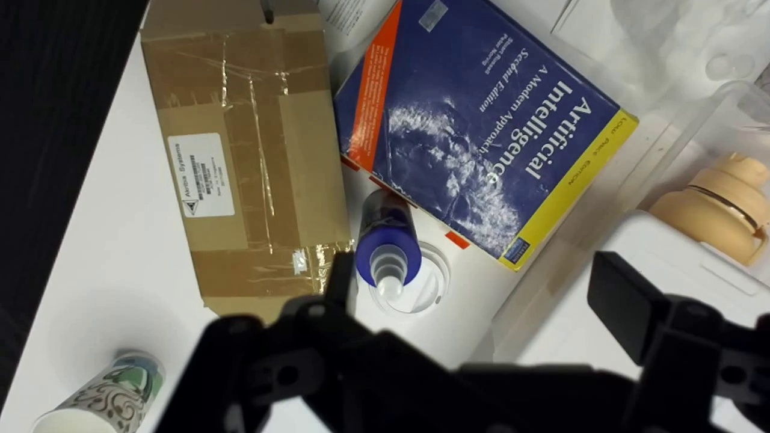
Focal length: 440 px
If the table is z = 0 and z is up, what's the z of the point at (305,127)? 5.1 cm.
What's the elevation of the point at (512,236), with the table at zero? 3.4 cm.
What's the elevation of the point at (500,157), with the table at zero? 3.4 cm.
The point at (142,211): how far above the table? 0.0 cm.
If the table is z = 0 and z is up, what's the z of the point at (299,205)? 5.3 cm.
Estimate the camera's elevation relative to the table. 44.4 cm.
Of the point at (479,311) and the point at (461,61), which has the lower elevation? The point at (479,311).
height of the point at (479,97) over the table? 3.4 cm.
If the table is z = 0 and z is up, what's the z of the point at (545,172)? 3.3 cm.
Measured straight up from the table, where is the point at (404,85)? 3.7 cm.
